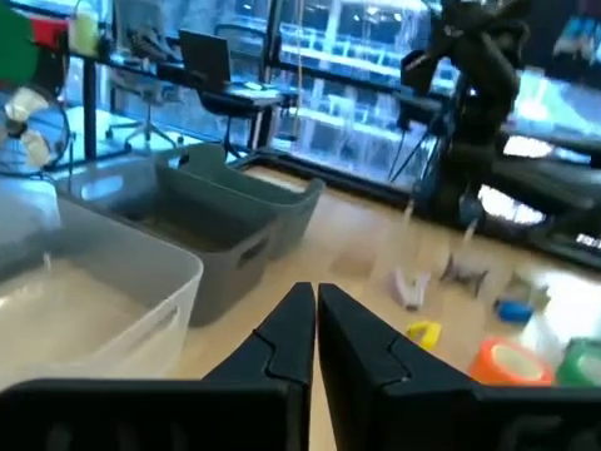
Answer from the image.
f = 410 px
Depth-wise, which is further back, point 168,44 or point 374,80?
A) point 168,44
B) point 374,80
B
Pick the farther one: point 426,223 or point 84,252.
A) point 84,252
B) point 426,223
B
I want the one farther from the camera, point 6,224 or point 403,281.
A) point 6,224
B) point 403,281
B
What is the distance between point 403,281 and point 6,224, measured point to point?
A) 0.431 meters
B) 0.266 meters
A
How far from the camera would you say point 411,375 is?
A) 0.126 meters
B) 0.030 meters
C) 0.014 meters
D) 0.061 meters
D
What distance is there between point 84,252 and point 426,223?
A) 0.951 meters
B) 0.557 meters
B
